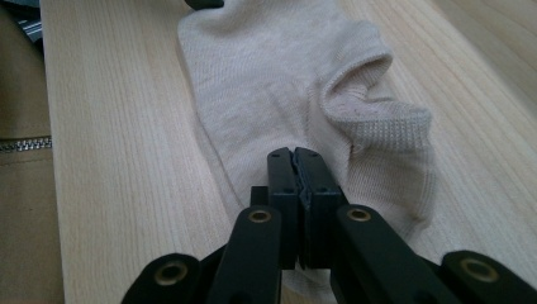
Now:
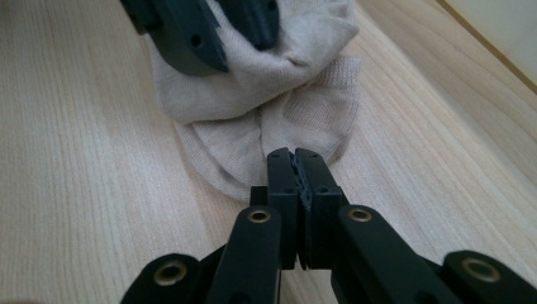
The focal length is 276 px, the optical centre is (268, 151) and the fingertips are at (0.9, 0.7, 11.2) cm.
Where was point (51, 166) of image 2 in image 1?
[117, 166]
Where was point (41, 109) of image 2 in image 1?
[106, 110]
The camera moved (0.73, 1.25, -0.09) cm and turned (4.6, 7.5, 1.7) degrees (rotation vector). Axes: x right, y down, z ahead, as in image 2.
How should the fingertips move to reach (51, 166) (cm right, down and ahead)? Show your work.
In image 1: (117, 166)
Lens distortion: small
Corrected for the turn = (117, 166) rotated by (-4.6, -7.5, -1.7) degrees = (65, 196)
Disparity in y = 196 - 166 = 30 px
Pixels from centre = 196 - 151 = 45 px
Depth = (focal length × move down - pixels from centre × move ahead) / disparity = (276 × 1.25 - 45 × (-0.09)) / 30 = (345 - (-4.05)) / 30 = 349.05 / 30 = 11.6 cm
Right of the camera = (x - centre x) × depth / focal length = (51 - 268) × 11.6 / 276 = -9.1 cm
Down from the camera = (y - centre y) × depth / focal length = (166 - 151) × 11.6 / 276 = 0.6 cm
Offset = (right, down, depth) - fingertips = (-9.1, 0.6, 11.6) - (0.9, 0.7, 11.2) = (-10.0, -0.1, 0.4) cm
Is that point where the fingertips would close? no
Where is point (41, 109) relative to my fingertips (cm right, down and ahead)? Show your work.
In image 1: (106, 110)
Lens distortion: small
Corrected for the turn = (106, 110) rotated by (-4.6, -7.5, -1.7) degrees = (54, 135)
Disparity in y = 135 - 109 = 26 px
Pixels from centre = 135 - 151 = -16 px
Depth = (focal length × move down - pixels from centre × move ahead) / disparity = (276 × 1.25 - (-16) × (-0.09)) / 26 = (345 - 1.44) / 26 = 343.56 / 26 = 13.2 cm
Right of the camera = (x - centre x) × depth / focal length = (41 - 268) × 13.2 / 276 = -10.9 cm
Down from the camera = (y - centre y) × depth / focal length = (109 - 151) × 13.2 / 276 = -2.0 cm
Offset = (right, down, depth) - fingertips = (-10.9, -2.0, 13.2) - (0.9, 0.7, 11.2) = (-11.8, -2.7, 2.0) cm
Is that point where the fingertips would close? no
